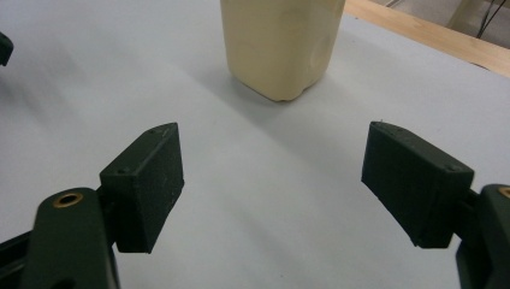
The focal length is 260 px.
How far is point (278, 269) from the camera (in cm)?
16.3
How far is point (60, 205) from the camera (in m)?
0.067
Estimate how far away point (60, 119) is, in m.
0.240
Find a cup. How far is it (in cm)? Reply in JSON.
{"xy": [279, 46], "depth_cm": 19.3}
